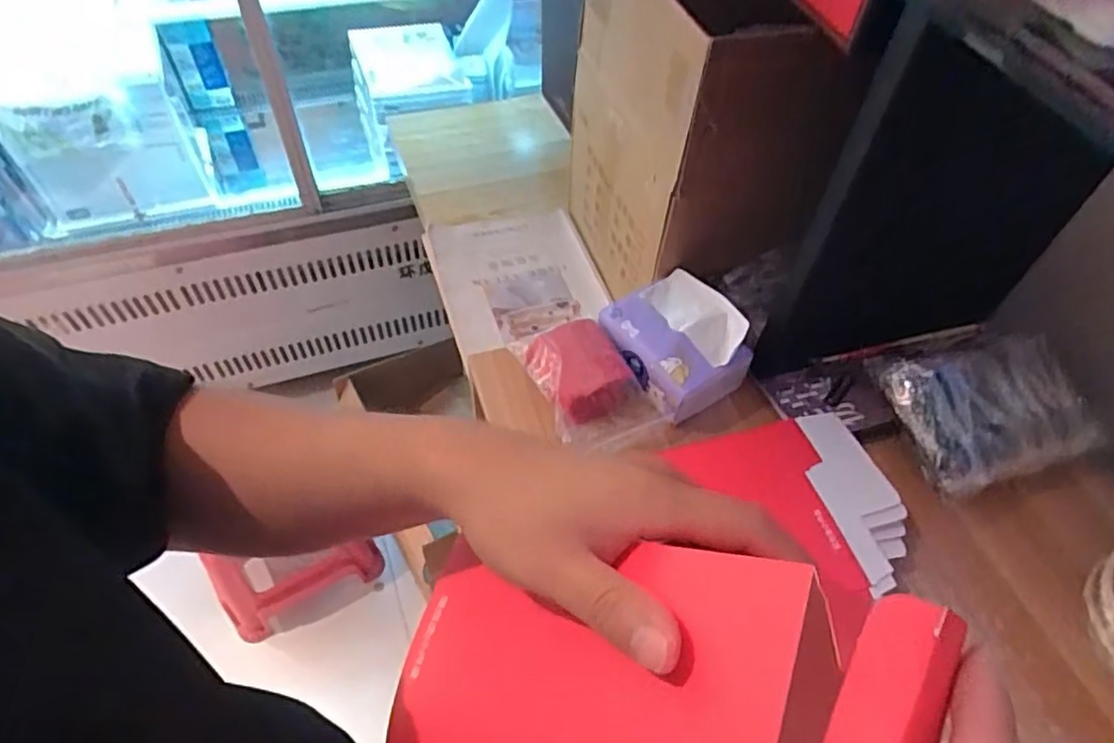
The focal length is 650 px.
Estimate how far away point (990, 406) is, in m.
0.611
